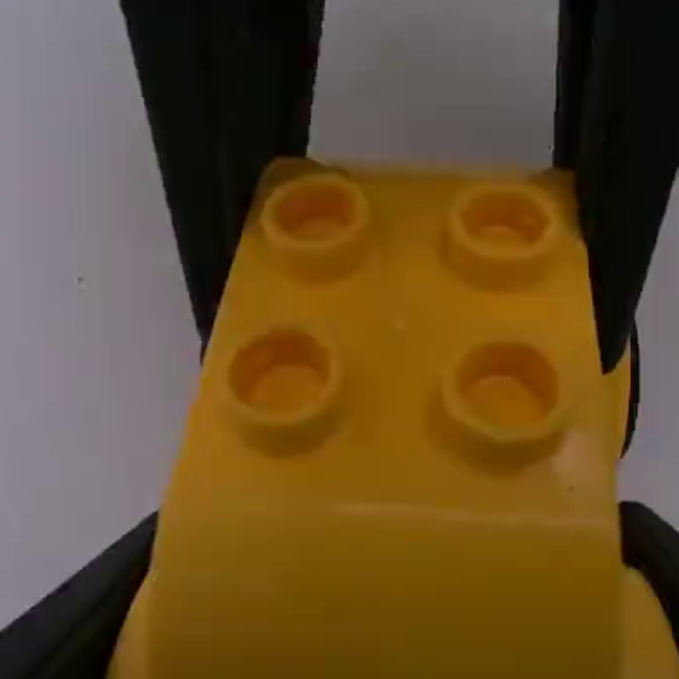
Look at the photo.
How far from the tips of my gripper is the yellow block seen at x=389, y=533?
1.9 inches
